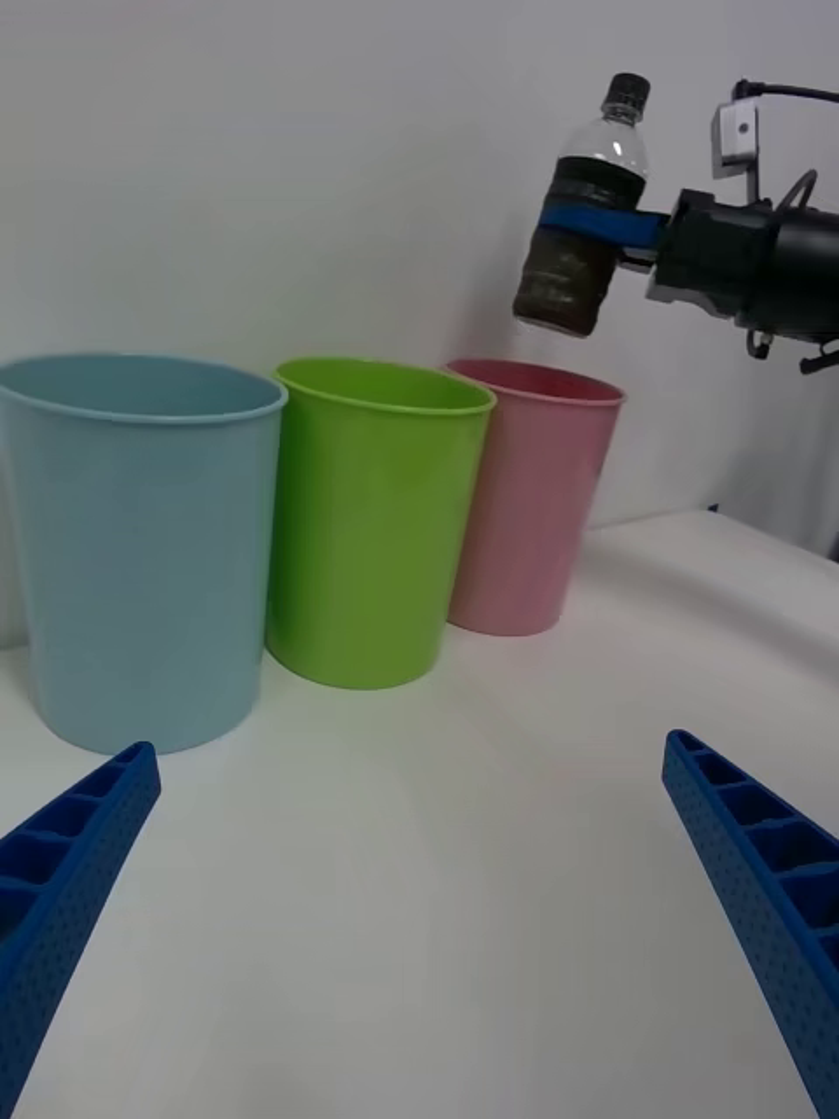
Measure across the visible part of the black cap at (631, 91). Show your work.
Actual span ≈ 2.7 cm
Edge pixels: (608, 87), (647, 95)
Apparent span = √((647 - 608)² + (95 - 87)²) = 40 px
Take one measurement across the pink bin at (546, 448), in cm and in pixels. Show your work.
Actual span ≈ 24.7 cm
Edge pixels: (535, 366), (535, 632)
Apparent span = 632 - 366 = 266 px
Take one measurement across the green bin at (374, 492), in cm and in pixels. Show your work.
Actual span ≈ 25.5 cm
Edge pixels: (344, 686), (388, 364)
Apparent span = √((388 - 344)² + (686 - 364)²) = 325 px
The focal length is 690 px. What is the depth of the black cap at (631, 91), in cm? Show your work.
Depth = focal length · actual span / apparent span = 690 · 2.7 / 40 = 46.6 cm
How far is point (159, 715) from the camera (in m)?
0.404
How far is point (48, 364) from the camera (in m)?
0.417
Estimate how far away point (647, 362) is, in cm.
83.3
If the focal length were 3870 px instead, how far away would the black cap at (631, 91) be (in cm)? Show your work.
Depth = focal length · actual span / apparent span = 3870 · 2.7 / 40 = 261.2 cm
